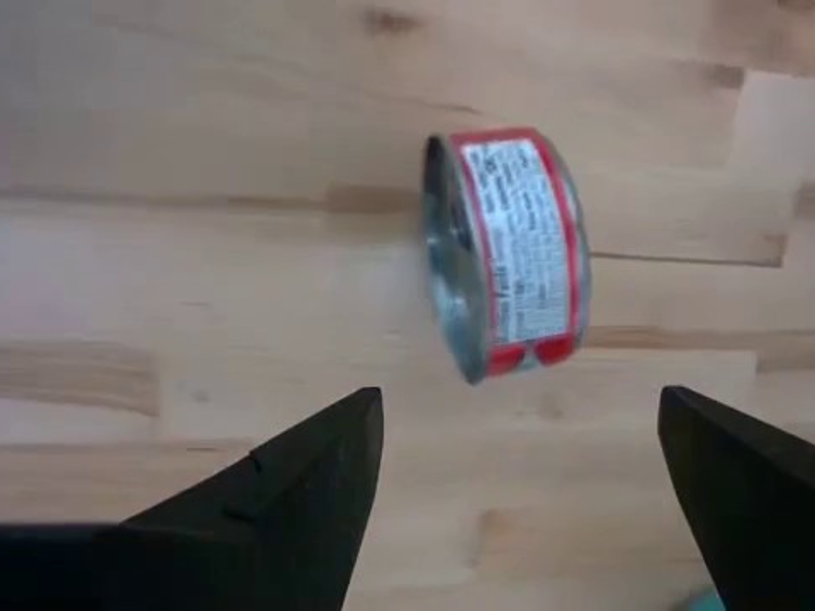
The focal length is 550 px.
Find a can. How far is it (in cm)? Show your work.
Location: (508, 245)
Edge pixels: (496, 129), (519, 369)
Span in the image = √((519 − 496)² + (369 − 129)²) = 241 px
True span ≈ 7.3 cm
Depth = focal length × true span ÷ span in the image = 550 × 7.3 ÷ 241 = 16.7 cm
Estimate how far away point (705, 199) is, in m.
0.25
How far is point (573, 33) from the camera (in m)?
0.22
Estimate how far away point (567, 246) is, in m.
0.16
